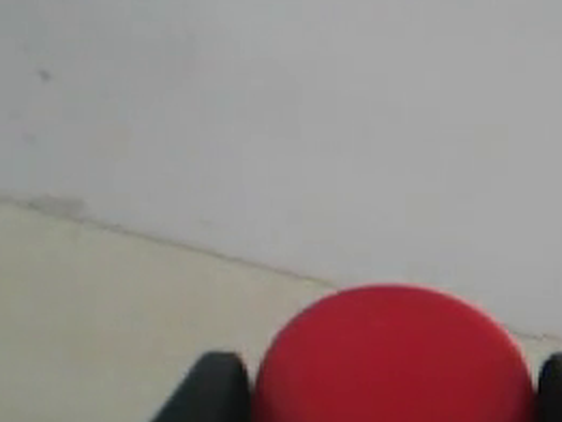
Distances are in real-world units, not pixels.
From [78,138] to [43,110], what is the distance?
0.016 metres

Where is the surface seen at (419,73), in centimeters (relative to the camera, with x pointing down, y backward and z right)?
(-4.7, -35.6, 4.7)

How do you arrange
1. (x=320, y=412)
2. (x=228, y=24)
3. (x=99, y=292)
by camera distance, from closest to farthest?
(x=320, y=412) < (x=228, y=24) < (x=99, y=292)

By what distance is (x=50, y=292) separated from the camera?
0.403 metres

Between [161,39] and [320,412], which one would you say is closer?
[320,412]

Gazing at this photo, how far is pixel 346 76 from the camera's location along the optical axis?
0.361m

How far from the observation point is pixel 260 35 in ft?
1.161

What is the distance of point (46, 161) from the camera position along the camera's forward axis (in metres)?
0.409

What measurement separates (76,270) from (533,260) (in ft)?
0.577

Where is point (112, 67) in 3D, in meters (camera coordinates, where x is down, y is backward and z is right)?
(-0.050, -0.372, -0.058)

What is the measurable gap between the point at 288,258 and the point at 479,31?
13.4 cm

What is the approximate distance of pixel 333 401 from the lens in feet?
0.341

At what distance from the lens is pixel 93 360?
0.387 m

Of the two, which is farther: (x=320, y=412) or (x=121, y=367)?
(x=121, y=367)

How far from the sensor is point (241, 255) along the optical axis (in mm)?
432

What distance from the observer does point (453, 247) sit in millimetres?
413

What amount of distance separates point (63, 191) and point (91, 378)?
77mm

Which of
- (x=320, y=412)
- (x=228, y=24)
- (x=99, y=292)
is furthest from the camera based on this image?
(x=99, y=292)

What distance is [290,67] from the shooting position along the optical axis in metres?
0.361

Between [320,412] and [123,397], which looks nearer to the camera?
[320,412]

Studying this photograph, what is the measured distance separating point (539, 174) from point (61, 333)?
7.13 inches

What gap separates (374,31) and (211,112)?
0.070m

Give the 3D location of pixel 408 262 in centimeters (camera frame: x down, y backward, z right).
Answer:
(2.1, -42.4, 5.1)
